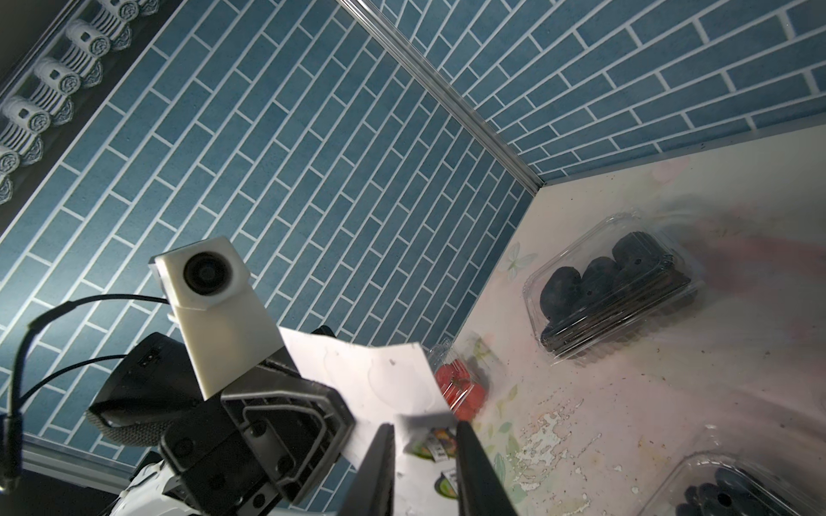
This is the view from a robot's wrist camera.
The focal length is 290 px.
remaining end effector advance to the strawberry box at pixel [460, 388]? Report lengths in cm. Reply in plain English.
30.8 cm from the fingertips.
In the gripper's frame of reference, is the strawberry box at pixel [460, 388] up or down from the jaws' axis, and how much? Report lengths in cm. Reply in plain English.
The up/down move of the end effector in its own frame that lines it up with the strawberry box at pixel [460, 388] is 31.9 cm down.
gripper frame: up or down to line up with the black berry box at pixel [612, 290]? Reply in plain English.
In the end effector's frame, pointing straight at the black berry box at pixel [612, 290] requires the gripper to move down.
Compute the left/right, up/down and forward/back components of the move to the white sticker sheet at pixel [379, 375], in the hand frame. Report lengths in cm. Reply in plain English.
The white sticker sheet at pixel [379, 375] is 1.2 cm to the left, 2.0 cm up and 0.3 cm forward.
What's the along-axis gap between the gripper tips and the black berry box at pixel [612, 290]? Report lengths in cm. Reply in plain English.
The black berry box at pixel [612, 290]: 25.7 cm.
